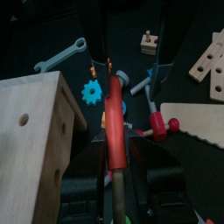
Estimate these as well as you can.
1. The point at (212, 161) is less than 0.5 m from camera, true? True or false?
True.
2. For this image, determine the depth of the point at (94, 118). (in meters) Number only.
0.259
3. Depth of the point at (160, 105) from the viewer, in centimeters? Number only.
24.8
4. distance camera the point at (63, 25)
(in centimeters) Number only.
39.1
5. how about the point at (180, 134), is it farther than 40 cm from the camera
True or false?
False.
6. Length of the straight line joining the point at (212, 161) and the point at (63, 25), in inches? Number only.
16.6
